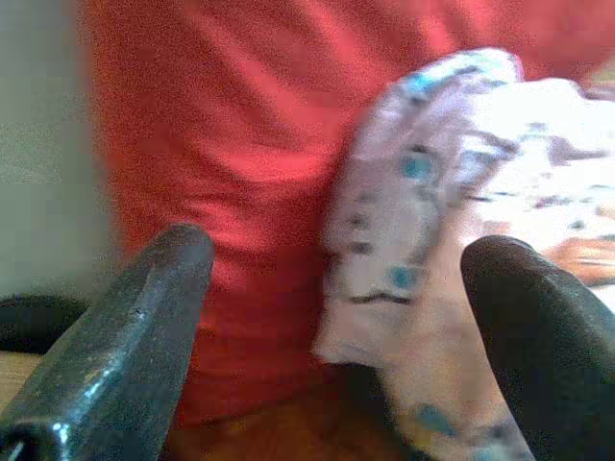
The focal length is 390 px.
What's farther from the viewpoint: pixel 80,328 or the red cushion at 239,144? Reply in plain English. Between pixel 80,328 and the red cushion at 239,144, the more distant from the lens is the red cushion at 239,144.
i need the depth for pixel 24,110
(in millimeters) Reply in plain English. Looking through the camera, pixel 24,110 is about 385 millimeters away.
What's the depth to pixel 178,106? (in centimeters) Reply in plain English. Pixel 178,106 sits 30.5 centimeters from the camera.
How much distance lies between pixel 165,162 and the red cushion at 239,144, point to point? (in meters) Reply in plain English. Taking depth into account, pixel 165,162 and the red cushion at 239,144 are 0.067 meters apart.
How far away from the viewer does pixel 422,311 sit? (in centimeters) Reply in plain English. The camera sees pixel 422,311 at a depth of 41.2 centimeters.
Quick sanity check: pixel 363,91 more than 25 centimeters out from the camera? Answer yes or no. Yes
